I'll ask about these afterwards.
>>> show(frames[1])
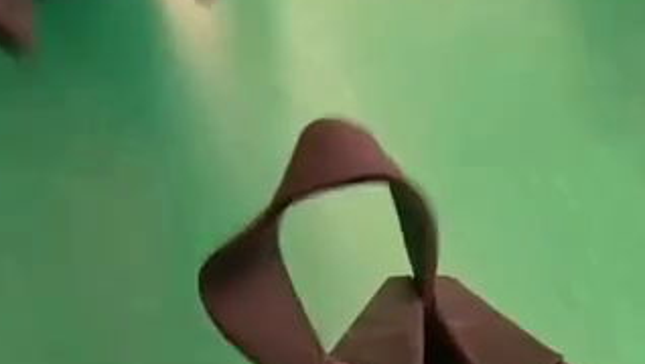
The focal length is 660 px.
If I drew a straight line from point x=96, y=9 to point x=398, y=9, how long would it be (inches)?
5.8 inches
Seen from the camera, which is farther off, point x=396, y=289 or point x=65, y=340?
point x=65, y=340
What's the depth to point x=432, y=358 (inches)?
3.5 inches
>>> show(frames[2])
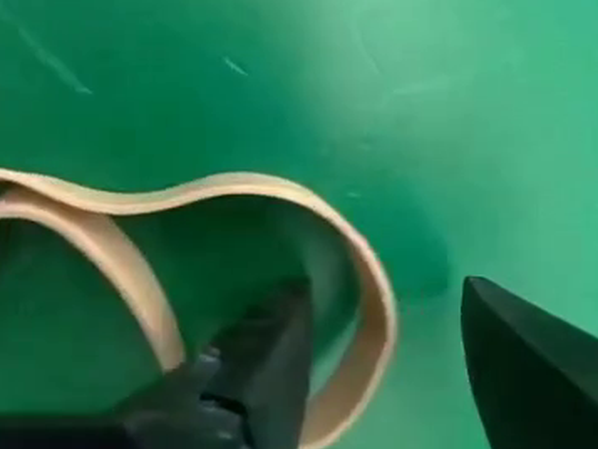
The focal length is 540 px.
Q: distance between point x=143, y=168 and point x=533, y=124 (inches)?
2.9 inches
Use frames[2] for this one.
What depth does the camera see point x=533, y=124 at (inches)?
4.1 inches
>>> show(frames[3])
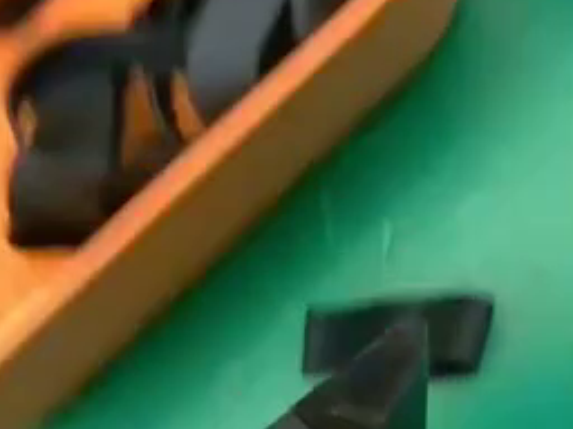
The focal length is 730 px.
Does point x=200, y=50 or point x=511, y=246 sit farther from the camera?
point x=511, y=246
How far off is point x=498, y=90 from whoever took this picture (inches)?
8.8 inches
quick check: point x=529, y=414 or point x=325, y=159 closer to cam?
point x=529, y=414
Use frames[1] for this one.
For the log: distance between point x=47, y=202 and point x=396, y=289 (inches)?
7.7 inches
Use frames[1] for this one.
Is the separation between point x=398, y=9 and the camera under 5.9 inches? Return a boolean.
false
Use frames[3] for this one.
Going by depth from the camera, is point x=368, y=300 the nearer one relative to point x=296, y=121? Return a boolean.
false
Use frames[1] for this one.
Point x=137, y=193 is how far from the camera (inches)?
10.1 inches
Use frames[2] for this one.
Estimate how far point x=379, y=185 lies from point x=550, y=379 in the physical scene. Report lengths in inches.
1.9 inches
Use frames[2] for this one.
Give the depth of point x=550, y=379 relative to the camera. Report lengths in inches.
2.6 inches
